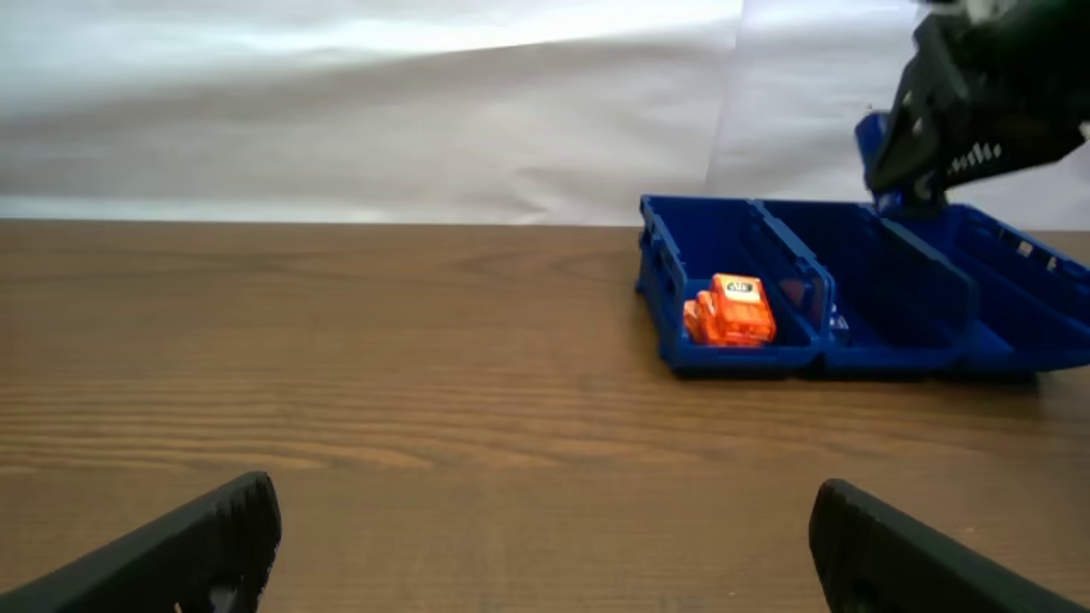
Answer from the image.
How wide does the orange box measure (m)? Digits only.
0.038

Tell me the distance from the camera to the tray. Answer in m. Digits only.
0.371

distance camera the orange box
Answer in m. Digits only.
0.390

